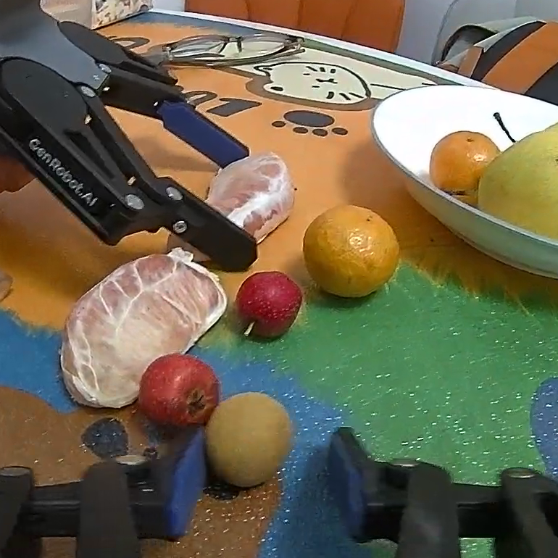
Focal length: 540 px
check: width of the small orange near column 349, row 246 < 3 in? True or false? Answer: True
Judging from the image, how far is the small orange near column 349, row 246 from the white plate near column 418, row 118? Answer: 15.8 cm
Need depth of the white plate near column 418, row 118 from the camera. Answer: 31.6 cm
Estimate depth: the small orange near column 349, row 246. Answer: 20.6 cm
